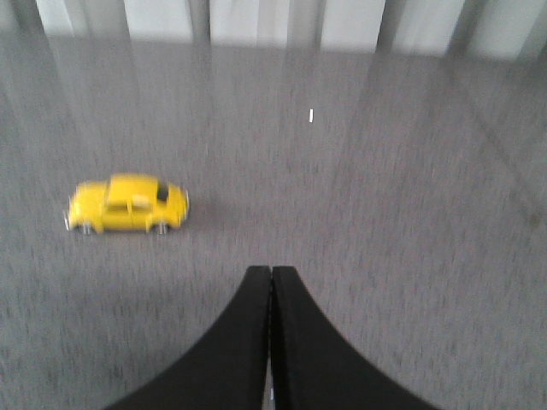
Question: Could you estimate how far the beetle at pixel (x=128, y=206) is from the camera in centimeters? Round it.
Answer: 38cm

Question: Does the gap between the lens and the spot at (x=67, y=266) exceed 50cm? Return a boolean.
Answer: false

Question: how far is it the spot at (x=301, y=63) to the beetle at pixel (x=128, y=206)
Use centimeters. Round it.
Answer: 40cm

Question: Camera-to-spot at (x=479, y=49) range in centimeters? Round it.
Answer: 73cm

